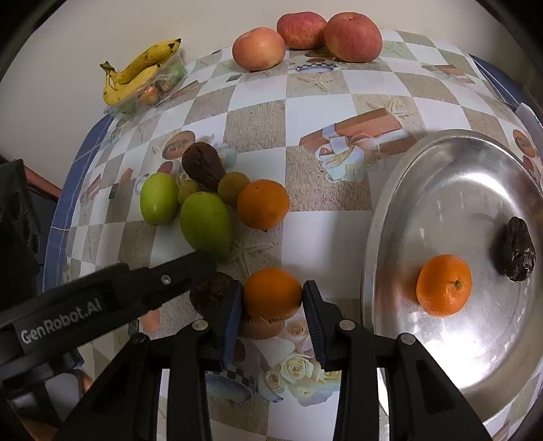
- Which one is closer to the lens, the long brown fruit @ (x=203, y=166) or the point at (x=370, y=360), in this image?
- The point at (x=370, y=360) sits closer.
- Which one is closer to the lens, the steel tray @ (x=383, y=217) or the checked tablecloth @ (x=322, y=233), in this image?
- The steel tray sits closer.
- Which one is closer to the lens, the point at (x=285, y=80) or the point at (x=200, y=276), in this image?
- The point at (x=200, y=276) sits closer.
- Which one is closer to the lens, the point at (x=137, y=246) or the point at (x=373, y=281), in this image?
- The point at (x=373, y=281) sits closer.
- Which one is closer to the lens, the point at (x=342, y=147) or the point at (x=102, y=164), in this image?
- The point at (x=342, y=147) sits closer.
